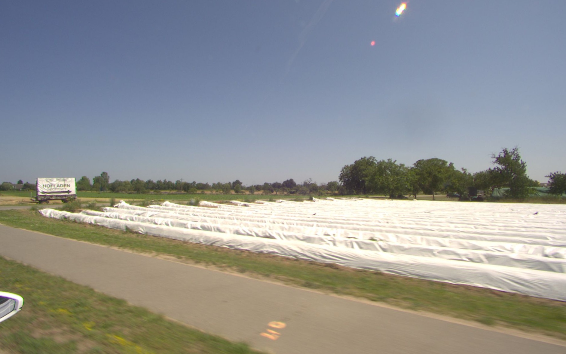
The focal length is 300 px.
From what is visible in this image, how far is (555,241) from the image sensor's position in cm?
1075

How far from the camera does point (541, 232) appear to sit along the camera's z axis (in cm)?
1383

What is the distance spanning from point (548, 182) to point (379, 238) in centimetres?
5582

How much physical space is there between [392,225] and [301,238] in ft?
22.1

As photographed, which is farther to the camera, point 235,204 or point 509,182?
point 509,182

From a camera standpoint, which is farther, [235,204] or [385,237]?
[235,204]

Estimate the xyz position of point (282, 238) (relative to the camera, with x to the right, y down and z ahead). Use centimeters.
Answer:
(-1, 238, 1178)

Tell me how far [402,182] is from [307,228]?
51.8 m

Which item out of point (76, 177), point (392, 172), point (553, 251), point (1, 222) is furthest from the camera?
point (392, 172)

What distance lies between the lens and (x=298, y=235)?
37.8 feet

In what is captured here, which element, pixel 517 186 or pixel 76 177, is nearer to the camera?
pixel 76 177

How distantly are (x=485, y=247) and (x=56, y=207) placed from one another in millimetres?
29217

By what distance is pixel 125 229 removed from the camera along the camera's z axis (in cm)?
1478

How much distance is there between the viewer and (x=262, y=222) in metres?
17.8

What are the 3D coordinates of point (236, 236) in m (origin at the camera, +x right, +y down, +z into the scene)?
(-1.76, 2.16, 11.11)

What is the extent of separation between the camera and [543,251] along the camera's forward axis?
365 inches

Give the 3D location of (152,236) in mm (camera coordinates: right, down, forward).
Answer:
(-5790, 2546, 13120)

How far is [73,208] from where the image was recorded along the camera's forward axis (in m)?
22.5

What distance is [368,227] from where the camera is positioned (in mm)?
14465

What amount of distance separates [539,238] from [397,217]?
930cm

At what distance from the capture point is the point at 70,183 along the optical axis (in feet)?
115

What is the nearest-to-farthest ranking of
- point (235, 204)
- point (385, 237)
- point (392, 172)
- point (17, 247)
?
point (17, 247) < point (385, 237) < point (235, 204) < point (392, 172)

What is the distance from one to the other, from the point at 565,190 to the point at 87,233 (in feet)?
213
